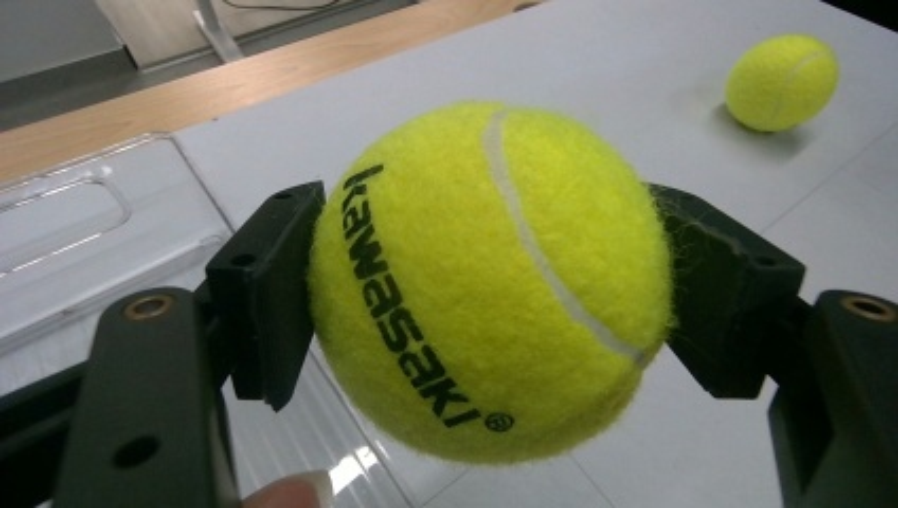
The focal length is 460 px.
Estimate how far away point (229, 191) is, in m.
0.293
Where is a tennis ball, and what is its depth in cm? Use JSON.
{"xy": [490, 265], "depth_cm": 7.2}
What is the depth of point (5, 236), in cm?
26.8
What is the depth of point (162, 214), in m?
0.280
